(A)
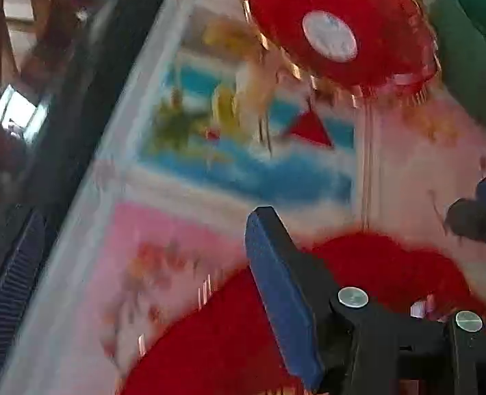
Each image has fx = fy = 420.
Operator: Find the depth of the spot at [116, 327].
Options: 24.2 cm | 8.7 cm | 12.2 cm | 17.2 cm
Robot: 17.2 cm
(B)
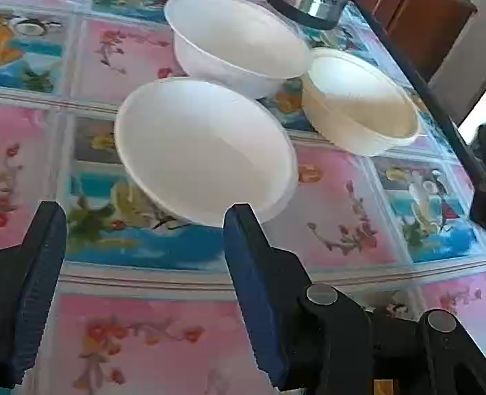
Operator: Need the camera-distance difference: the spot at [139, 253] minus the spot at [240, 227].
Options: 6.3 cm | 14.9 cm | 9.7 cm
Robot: 14.9 cm
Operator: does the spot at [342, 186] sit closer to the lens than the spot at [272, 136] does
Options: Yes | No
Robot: No
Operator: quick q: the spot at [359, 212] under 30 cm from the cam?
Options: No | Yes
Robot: No
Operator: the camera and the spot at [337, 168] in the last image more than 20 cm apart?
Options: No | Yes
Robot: Yes
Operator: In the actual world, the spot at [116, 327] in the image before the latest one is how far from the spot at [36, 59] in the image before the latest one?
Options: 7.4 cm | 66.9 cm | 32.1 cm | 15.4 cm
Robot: 15.4 cm
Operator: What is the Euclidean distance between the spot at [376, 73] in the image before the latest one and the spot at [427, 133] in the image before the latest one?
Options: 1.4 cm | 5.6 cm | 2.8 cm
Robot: 5.6 cm
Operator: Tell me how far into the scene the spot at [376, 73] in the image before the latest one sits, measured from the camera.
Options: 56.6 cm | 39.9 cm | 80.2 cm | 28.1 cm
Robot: 28.1 cm
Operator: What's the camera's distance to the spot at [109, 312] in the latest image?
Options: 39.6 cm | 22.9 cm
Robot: 22.9 cm
